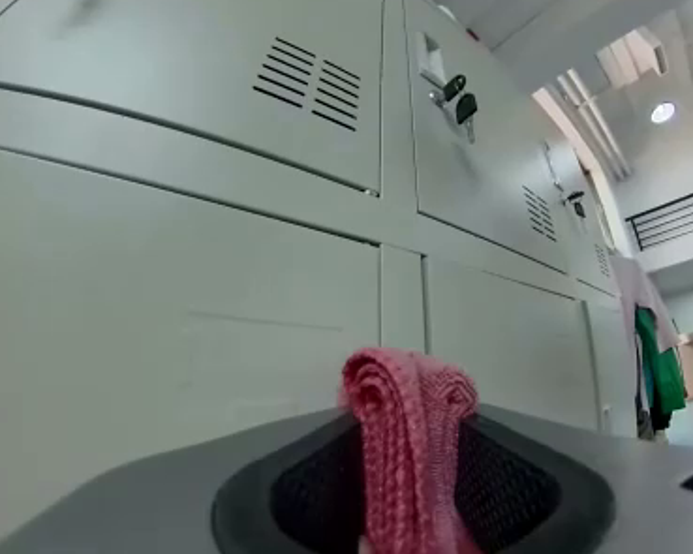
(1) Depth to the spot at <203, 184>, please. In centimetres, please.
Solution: 11.6
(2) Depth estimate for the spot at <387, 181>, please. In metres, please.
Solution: 0.170
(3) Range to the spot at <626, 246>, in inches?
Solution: 159.4
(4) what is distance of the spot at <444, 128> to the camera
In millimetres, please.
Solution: 224
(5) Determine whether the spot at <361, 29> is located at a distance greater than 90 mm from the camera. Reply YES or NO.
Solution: YES
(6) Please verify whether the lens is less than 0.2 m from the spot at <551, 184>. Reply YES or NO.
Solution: NO
